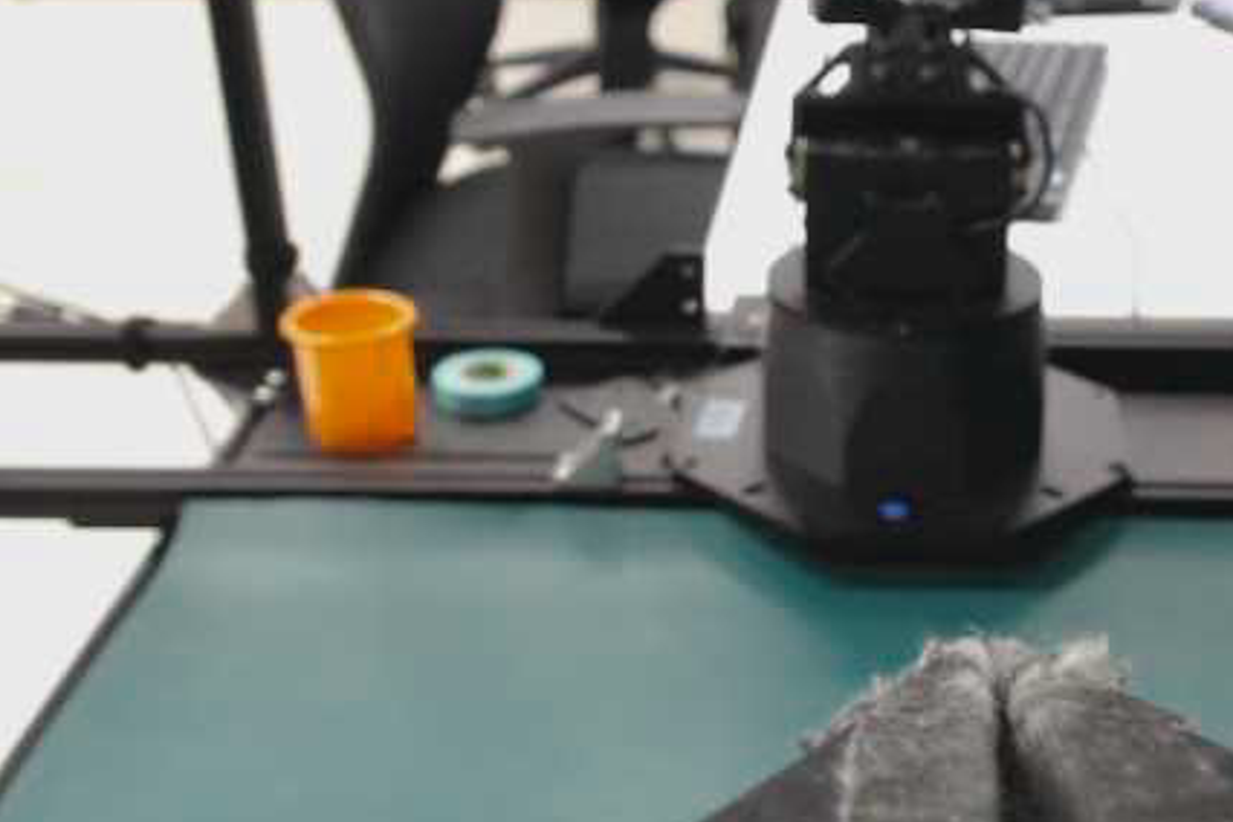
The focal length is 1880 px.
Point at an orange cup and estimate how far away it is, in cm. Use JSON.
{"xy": [351, 366], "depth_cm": 86.8}
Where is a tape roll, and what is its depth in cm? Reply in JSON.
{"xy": [487, 380], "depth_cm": 94.1}
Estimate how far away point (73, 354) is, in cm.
98.5
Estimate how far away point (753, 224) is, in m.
1.11
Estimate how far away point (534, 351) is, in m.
0.98
